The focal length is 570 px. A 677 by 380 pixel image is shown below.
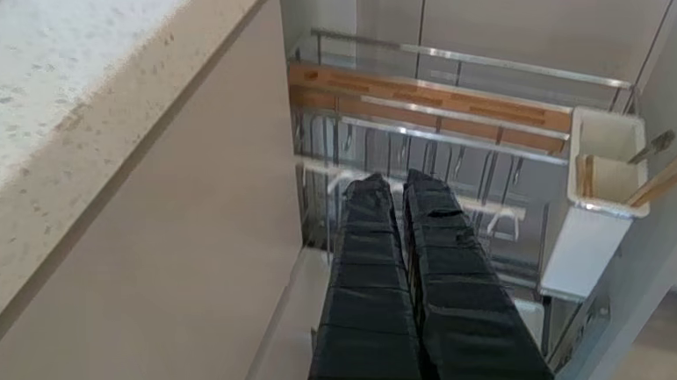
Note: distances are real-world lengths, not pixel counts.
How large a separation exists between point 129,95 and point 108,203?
0.061 m

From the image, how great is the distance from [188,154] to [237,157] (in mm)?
84

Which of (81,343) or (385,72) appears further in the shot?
(385,72)

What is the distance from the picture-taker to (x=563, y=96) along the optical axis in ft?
2.776

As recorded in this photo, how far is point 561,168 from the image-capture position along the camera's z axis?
64.9 cm

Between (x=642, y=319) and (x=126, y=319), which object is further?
(x=642, y=319)

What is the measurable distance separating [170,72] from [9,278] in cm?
12.3

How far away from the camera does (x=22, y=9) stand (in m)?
0.269

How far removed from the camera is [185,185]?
1.185ft

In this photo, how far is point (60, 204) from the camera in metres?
0.213

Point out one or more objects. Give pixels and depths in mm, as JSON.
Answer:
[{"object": "cup", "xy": [605, 174], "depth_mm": 600}, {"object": "rack", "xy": [429, 103], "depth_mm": 687}]

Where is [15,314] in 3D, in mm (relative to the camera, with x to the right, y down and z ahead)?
(-136, 53, 238)

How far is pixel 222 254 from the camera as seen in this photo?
445 mm

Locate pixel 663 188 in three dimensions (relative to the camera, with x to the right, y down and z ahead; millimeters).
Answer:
(303, -1, 526)

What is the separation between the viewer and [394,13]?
32.57 inches

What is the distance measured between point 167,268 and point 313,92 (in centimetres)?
40.5

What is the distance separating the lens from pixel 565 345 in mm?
808

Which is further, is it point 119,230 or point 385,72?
point 385,72
